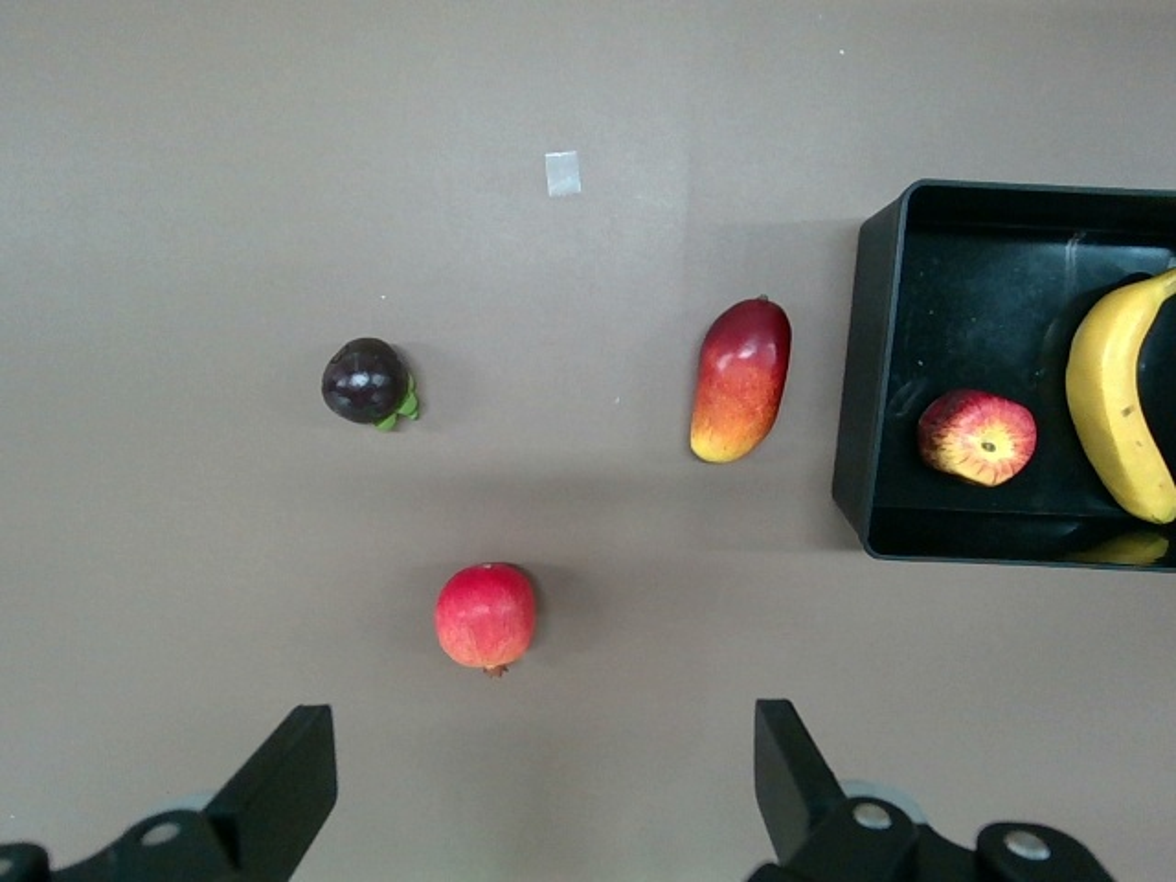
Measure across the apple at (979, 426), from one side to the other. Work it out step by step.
Physical size ~ 6.2 cm
Edge pixels: (962, 478), (990, 394)
Size in pixels = sqrt((990 - 962)**2 + (478 - 394)**2) = 89 px
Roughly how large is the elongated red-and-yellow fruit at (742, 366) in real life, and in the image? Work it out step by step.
Physical size ~ 11.5 cm
Edge pixels: (731, 461), (751, 300)
Size in pixels = sqrt((751 - 731)**2 + (461 - 300)**2) = 162 px
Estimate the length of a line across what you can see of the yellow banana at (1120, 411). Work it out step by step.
Physical size ~ 16.5 cm
Edge pixels: (1120, 287), (1120, 506)
Size in pixels = 506 - 287 = 219 px
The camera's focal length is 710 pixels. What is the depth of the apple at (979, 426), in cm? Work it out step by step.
Distance from the camera = focal length * physical size / size in pixels = 710 * 6.2 / 89 = 49.5 cm
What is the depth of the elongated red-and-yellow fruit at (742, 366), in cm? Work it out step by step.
Distance from the camera = focal length * physical size / size in pixels = 710 * 11.5 / 162 = 50.4 cm
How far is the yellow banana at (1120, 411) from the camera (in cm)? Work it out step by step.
Distance from the camera = focal length * physical size / size in pixels = 710 * 16.5 / 219 = 53.5 cm
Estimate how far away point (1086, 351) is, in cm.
51.5
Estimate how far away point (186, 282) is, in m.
0.54
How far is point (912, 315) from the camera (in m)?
0.54
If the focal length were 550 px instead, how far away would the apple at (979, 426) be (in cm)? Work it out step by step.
Distance from the camera = focal length * physical size / size in pixels = 550 * 6.2 / 89 = 38.3 cm
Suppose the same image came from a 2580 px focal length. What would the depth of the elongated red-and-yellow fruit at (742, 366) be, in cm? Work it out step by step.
Distance from the camera = focal length * physical size / size in pixels = 2580 * 11.5 / 162 = 183.1 cm
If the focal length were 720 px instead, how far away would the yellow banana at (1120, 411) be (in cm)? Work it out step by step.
Distance from the camera = focal length * physical size / size in pixels = 720 * 16.5 / 219 = 54.2 cm
